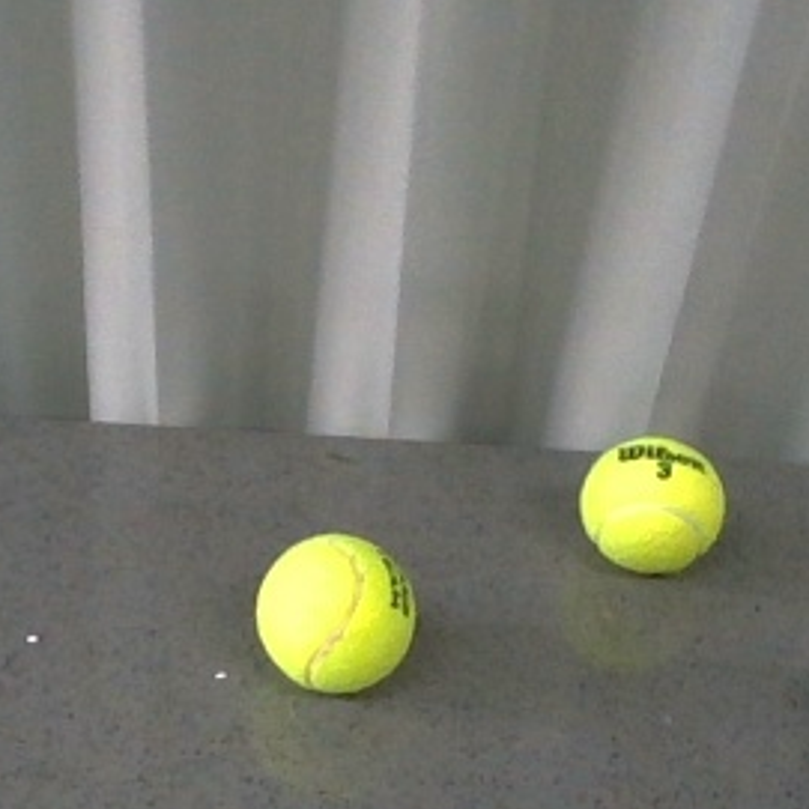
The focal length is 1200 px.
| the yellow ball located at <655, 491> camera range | 57 cm |
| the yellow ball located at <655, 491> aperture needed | 7 cm |
